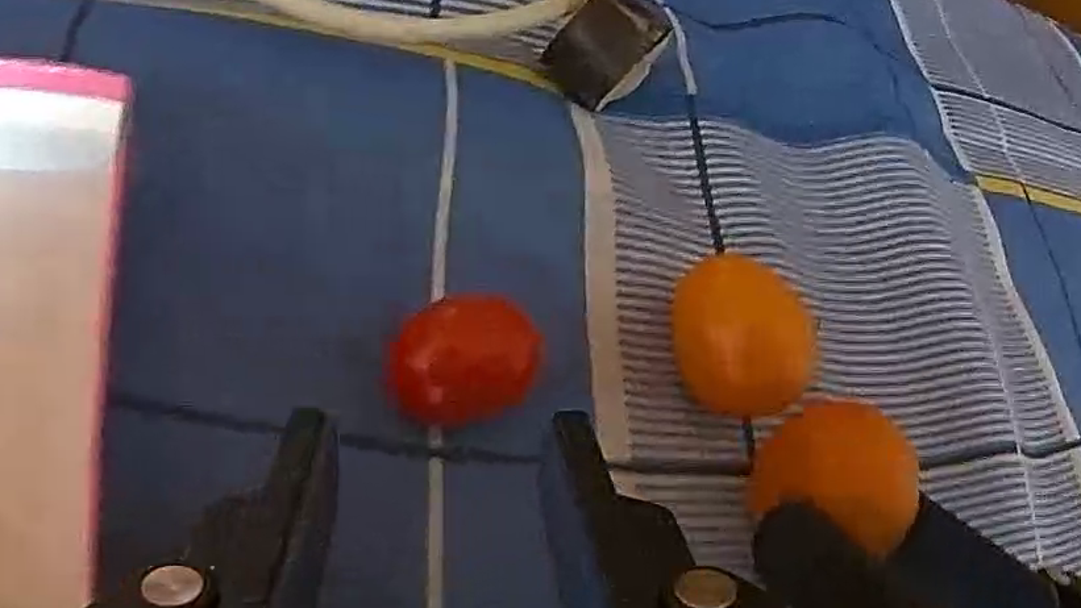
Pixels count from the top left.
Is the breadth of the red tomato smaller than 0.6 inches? No.
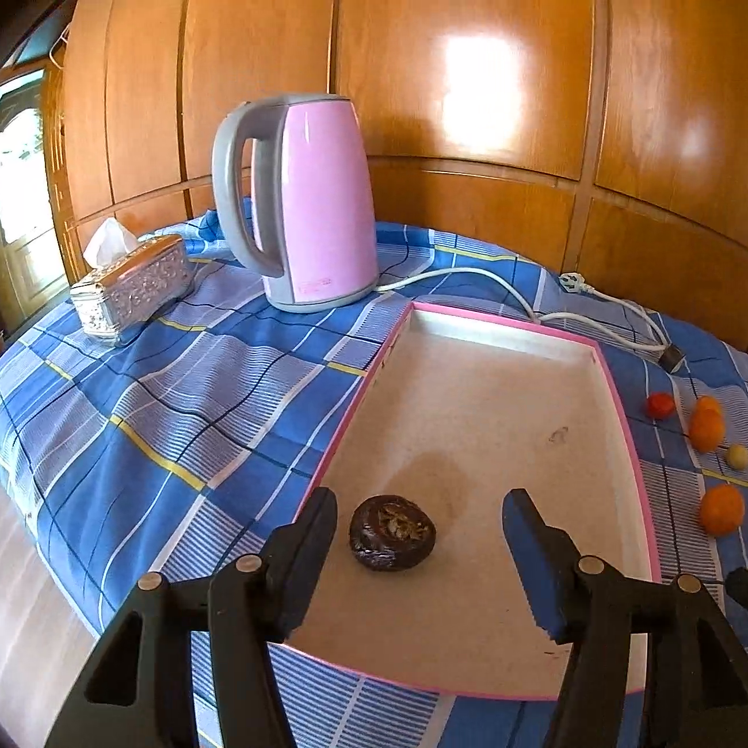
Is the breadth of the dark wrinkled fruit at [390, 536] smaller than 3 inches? Yes.
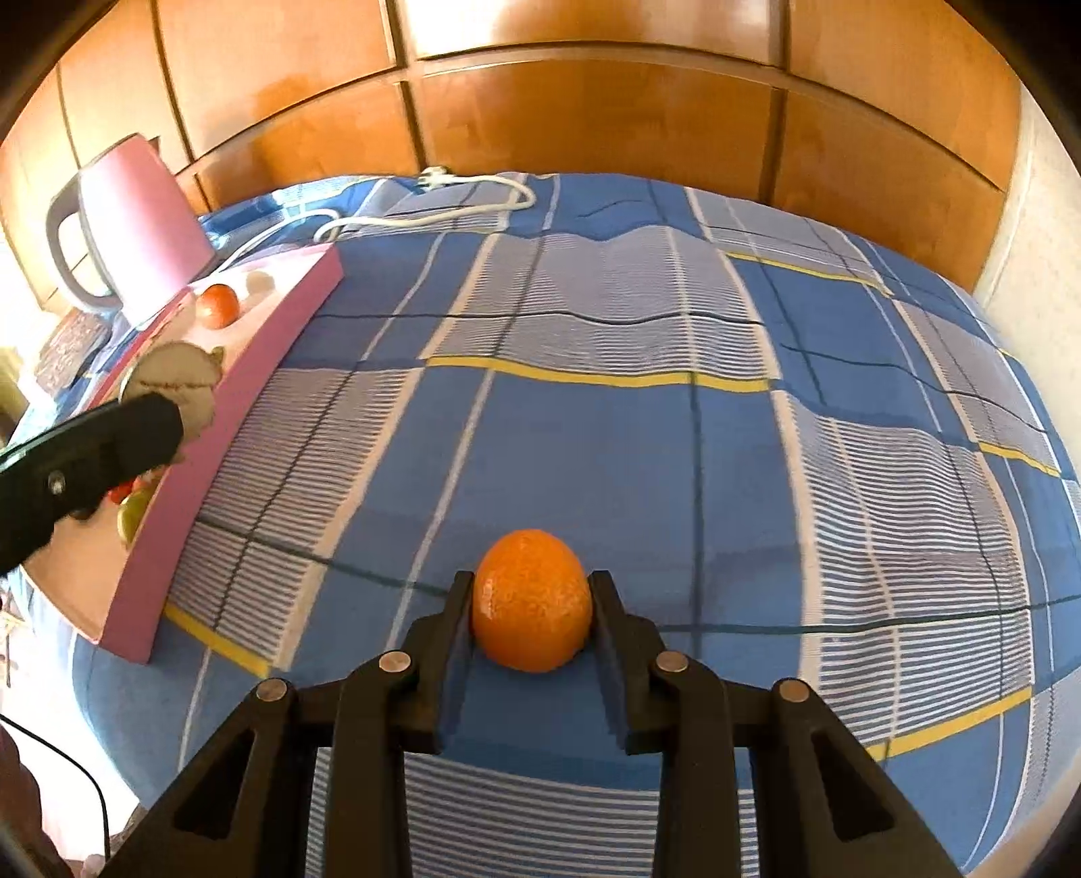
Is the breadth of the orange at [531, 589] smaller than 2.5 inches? Yes.
